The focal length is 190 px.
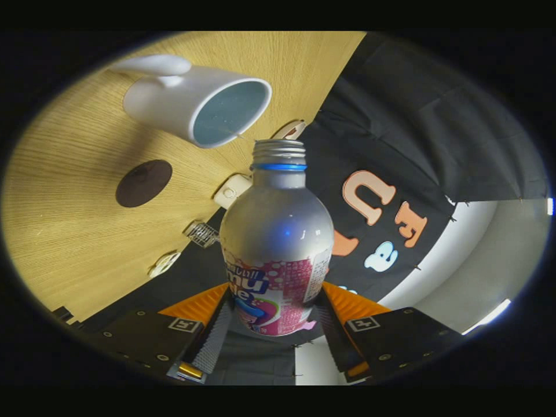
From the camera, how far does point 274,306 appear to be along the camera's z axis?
101 mm

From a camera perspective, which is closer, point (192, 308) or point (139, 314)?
point (139, 314)

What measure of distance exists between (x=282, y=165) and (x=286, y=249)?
48 mm

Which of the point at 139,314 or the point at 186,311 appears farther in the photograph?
the point at 186,311

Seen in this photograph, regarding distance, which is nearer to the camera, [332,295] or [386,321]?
[386,321]

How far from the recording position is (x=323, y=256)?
98 millimetres

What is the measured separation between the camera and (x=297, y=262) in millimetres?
90

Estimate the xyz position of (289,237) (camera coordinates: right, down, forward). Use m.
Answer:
(0.005, 0.016, 0.087)

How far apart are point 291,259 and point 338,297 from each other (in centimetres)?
5.7

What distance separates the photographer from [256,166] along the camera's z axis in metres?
0.098

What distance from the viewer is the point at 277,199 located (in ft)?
0.306

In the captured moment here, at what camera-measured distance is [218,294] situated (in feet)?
0.370

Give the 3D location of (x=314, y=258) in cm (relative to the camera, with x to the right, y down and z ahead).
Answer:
(1.9, 3.0, 9.3)

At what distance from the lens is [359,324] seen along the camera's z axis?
0.225 ft

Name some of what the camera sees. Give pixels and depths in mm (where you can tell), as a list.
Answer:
- round dark brown coaster [143,183]
- light wooden table [62,226]
- pink printed label [292,287]: 96 mm

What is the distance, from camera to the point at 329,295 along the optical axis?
11.1 cm

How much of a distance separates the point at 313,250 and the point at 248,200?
4.5 centimetres

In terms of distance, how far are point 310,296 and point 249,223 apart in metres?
0.070
